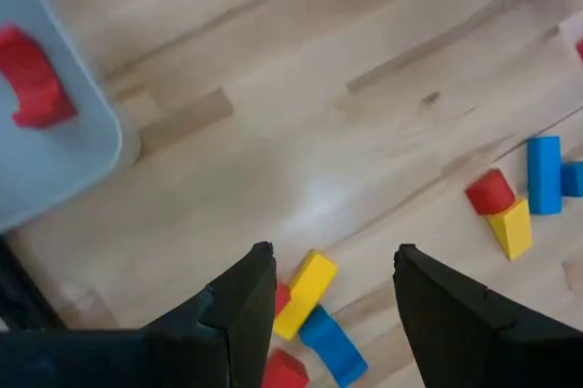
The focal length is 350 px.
Ignore everything else; how wide is the yellow bar at (303, 291)? Roughly is fine.
0.03 metres.
what length is the yellow bar at (303, 291)
Roughly is fine.
0.08 metres.
Depth to the blue bar at (331, 344), please. Roughly is fine.
0.30 metres.
Could you estimate how far the red block is from the camera? Roughly is fine.
0.24 metres.
